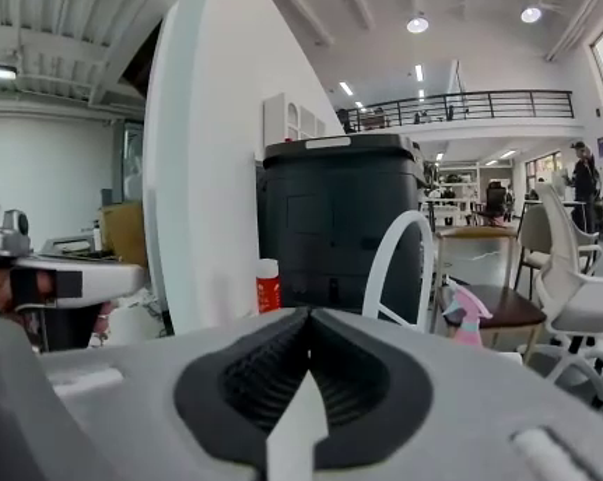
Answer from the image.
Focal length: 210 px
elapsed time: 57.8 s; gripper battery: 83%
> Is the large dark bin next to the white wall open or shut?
The large dark bin is shut, with its lid on.
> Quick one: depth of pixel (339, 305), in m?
0.69 m
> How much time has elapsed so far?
57.8 s
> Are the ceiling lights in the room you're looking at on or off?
They're on.
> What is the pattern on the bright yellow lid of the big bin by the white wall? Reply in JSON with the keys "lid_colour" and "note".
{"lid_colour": "black", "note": "The lid of the big bin is black, not bright yellow, and no pattern is visible on it."}
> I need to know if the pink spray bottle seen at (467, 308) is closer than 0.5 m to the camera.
yes
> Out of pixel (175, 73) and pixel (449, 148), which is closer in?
pixel (175, 73)
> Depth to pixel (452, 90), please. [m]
4.00 m
